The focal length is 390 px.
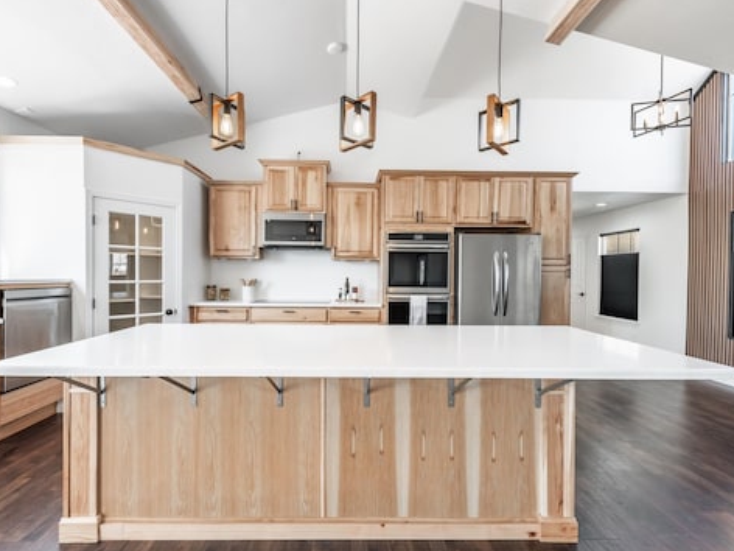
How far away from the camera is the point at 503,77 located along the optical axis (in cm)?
447

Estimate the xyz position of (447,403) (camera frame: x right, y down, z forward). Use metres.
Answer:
(0.37, 0.59, 1.84)

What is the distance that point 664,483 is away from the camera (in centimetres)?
235

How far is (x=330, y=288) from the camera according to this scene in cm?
482

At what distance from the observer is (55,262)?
3.27m

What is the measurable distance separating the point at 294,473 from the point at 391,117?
4.22 meters

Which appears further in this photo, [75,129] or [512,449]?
[75,129]

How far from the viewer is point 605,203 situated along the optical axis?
579 cm

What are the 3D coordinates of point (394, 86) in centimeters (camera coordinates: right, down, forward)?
(28, -199, 414)

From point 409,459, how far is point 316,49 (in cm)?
344

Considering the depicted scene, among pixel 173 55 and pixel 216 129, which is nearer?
pixel 216 129

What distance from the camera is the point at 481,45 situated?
3789 millimetres

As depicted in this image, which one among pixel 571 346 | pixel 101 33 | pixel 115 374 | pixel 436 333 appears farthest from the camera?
pixel 101 33

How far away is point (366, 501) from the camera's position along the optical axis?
1839 mm

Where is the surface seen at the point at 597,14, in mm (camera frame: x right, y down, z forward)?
(1433, -1624, 2496)

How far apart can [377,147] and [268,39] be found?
1.88 meters

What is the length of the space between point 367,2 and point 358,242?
2.30m

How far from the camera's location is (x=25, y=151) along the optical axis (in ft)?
10.6

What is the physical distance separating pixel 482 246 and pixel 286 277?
2.30 m

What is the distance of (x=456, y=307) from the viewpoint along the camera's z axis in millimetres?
4164

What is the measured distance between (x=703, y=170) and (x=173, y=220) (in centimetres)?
608

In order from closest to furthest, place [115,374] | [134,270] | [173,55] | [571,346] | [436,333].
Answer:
[115,374] → [571,346] → [436,333] → [173,55] → [134,270]

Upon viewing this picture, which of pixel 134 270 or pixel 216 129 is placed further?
pixel 134 270
